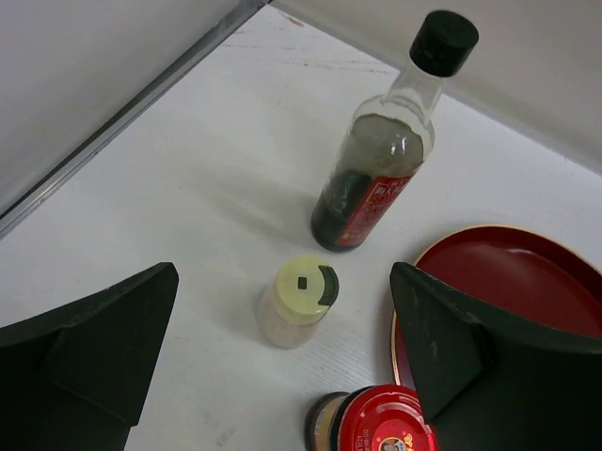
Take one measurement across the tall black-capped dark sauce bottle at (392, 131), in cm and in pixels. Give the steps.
True span ≈ 6.1 cm
Edges: (354, 115), (432, 148)
Apparent span = √((432 - 354)² + (148 - 115)²) = 85 px
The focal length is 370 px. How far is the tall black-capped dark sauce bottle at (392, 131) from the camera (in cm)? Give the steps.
Depth = focal length × true span / apparent span = 370 × 6.1 / 85 = 26.6 cm
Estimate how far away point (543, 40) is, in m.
0.47
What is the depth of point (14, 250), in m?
0.35
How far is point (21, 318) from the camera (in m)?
0.33
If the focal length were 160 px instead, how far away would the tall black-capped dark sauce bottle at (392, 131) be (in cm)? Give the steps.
Depth = focal length × true span / apparent span = 160 × 6.1 / 85 = 11.5 cm
